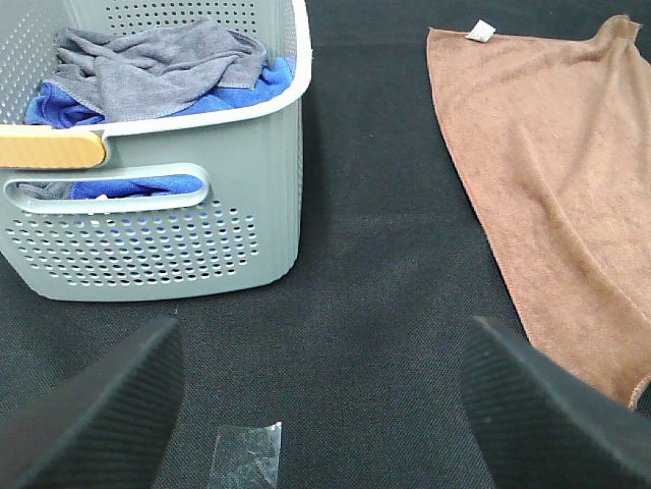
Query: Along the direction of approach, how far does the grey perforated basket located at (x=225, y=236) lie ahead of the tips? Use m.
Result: 0.237 m
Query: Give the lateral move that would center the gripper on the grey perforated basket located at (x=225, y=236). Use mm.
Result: left 68 mm
